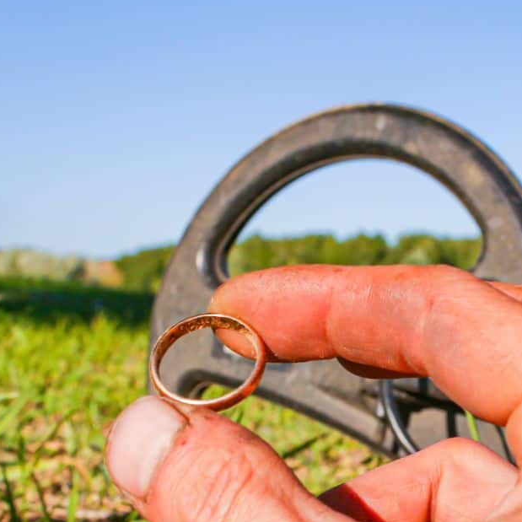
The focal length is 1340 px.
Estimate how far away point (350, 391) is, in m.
0.86
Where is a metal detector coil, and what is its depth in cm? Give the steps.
Position in the image: (327, 380)
Endpoints: (173, 390), (500, 162)
Size in the image = √((500 - 173)² + (390 - 162)²) = 399 px
True size ≈ 25.0 cm
Distance = focal length × true size / size in the image = 1340 × 25.0 / 399 = 84.0 cm
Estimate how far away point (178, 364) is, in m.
0.88
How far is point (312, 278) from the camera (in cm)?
58.8
